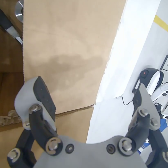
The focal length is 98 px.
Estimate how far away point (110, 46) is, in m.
0.155
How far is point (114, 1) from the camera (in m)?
0.124
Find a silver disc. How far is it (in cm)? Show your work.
Pixel: (18, 11)
Edges: (18, 20), (19, 0)
Size in the image = sqrt((19 - 18)^2 + (20 - 0)^2) = 20 px
Real size: about 3.1 cm
Depth = focal length * real size / size in the image = 98 * 3.1 / 20 = 15.2 cm
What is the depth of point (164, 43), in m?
2.082
